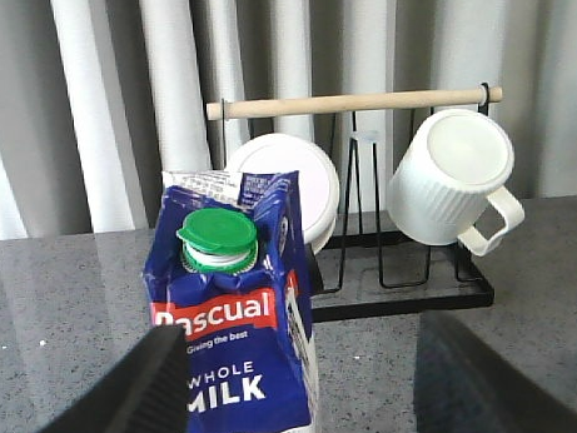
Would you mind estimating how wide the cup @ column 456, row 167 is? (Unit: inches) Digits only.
3.8
